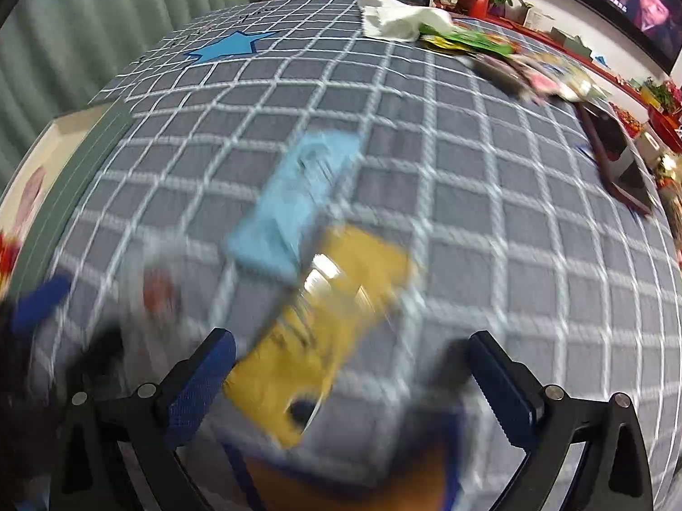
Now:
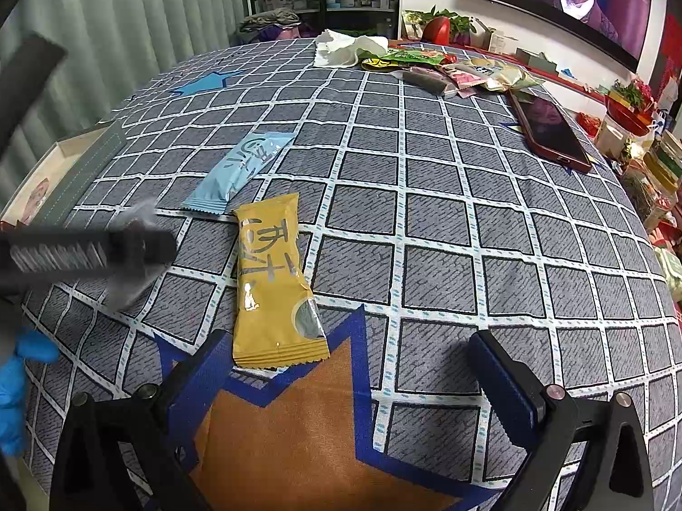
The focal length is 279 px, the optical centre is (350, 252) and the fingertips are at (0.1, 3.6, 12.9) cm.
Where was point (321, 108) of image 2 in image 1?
[388, 100]
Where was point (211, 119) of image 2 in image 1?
[242, 97]
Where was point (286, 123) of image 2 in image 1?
[346, 116]
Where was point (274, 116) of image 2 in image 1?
[328, 104]
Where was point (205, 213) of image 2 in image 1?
[263, 270]
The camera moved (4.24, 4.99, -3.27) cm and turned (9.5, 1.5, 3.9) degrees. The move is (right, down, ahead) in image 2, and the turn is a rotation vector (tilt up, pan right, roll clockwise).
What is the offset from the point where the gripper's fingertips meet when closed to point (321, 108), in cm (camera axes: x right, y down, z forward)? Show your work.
Match in image 1: (388, 100)
Lens distortion: too large to triangulate
Depth: about 22.7 cm
Right of the camera: about -2.7 cm
Down from the camera: about -13.0 cm
Offset = (right, down, depth) - fingertips = (-2.7, -13.0, 22.7) - (0.1, 3.6, 12.9) = (-2.8, -16.6, 9.8) cm
Between the fingers? no
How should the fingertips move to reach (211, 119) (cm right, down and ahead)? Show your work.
Match in image 1: (242, 97)
Lens distortion: too large to triangulate
Depth: about 23.1 cm
Right of the camera: about -14.0 cm
Down from the camera: about -13.4 cm
Offset = (right, down, depth) - fingertips = (-14.0, -13.4, 23.1) - (0.1, 3.6, 12.9) = (-14.1, -17.0, 10.2) cm
Between the fingers? no
